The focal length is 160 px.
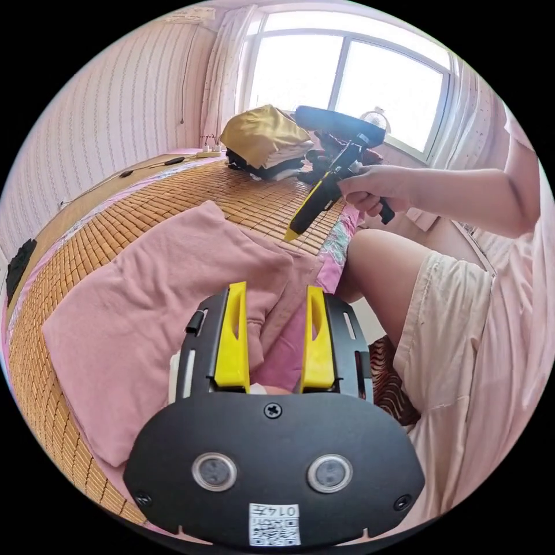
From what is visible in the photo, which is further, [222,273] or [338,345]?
[222,273]

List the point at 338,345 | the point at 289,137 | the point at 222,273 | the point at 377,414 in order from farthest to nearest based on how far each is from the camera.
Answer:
the point at 289,137 → the point at 222,273 → the point at 338,345 → the point at 377,414

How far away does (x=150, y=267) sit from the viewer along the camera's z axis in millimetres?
271

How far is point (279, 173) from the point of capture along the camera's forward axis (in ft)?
2.262

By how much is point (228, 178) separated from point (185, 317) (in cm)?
72.2

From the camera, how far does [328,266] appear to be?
38.3 cm

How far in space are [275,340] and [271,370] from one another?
0.046m

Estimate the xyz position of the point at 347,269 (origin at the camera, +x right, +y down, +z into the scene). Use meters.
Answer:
(0.202, -0.040, 0.462)

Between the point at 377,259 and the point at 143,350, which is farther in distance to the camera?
the point at 377,259

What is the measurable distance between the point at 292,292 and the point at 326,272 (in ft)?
0.404

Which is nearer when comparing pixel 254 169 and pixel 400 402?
pixel 400 402

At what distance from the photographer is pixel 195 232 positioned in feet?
1.051

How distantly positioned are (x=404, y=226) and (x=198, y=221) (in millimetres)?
1886

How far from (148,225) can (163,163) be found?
3.726 ft

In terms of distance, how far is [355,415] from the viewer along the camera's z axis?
4.2 centimetres

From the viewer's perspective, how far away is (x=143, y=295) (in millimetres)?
232

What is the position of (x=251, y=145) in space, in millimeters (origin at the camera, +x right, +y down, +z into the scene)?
(-111, -528, 494)

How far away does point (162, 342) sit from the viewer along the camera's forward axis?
194mm

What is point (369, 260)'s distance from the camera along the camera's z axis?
1.225 feet

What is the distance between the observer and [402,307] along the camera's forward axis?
0.872ft

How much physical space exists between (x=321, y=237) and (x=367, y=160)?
0.568 metres

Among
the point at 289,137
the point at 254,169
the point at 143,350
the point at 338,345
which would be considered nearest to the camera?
the point at 338,345

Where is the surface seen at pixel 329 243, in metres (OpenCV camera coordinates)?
(0.136, -0.111, 0.433)
